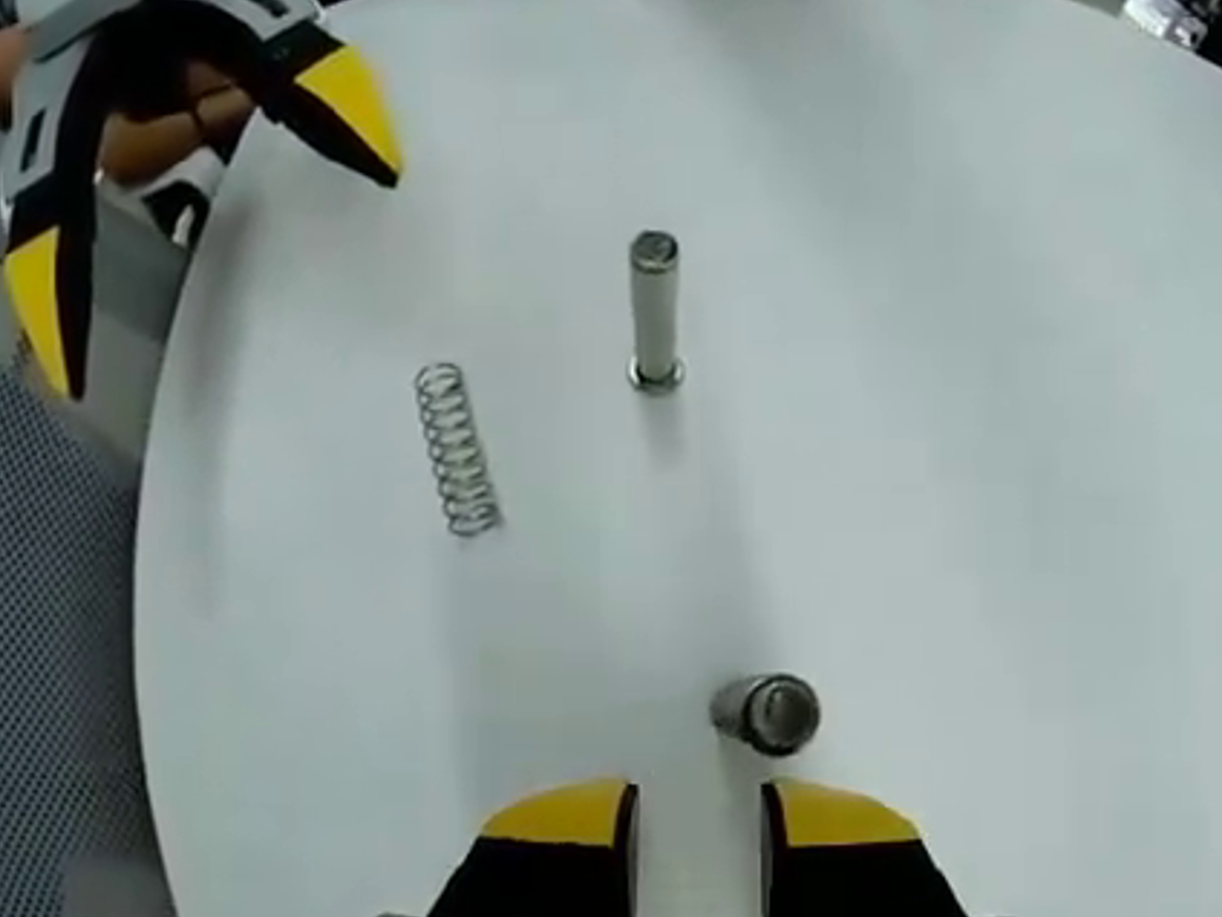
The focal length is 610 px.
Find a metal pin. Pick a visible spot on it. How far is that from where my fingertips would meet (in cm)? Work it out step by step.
Where the fingertips would meet: pixel (697, 797), depth ≈ 12.5 cm
Metal pin: pixel (765, 710), depth ≈ 10.0 cm
Ahead = object depth - fingertip depth = 10.0 - 12.5 = -2.5 cm
Right of the fingertips ≈ 1.1 cm
Down from the fingertips ≈ -2.9 cm
Distance = √(ahead² + right² + down²) = √((-2.5)² + 1.1² + (-2.9)²) = 4.0 cm
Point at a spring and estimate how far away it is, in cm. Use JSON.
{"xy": [453, 442], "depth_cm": 17.5}
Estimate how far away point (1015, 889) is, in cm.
13.8
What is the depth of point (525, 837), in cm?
8.4
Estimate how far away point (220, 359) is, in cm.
18.5
